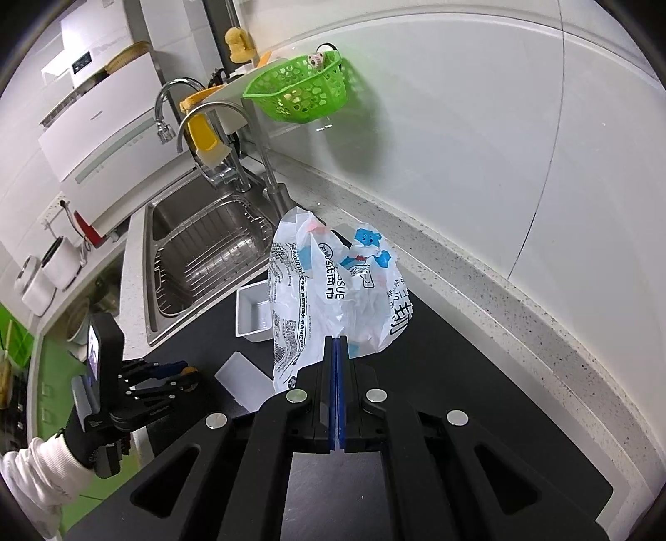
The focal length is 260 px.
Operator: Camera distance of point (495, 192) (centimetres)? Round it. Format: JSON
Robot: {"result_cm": 20}
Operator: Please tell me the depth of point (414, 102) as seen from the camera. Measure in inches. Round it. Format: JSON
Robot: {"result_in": 8}
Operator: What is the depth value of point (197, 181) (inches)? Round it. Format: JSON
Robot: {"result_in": 34}
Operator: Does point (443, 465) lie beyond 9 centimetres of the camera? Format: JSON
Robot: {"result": false}
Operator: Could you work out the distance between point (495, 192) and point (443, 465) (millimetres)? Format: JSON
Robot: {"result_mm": 239}
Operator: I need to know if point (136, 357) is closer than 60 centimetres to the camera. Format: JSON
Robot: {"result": true}
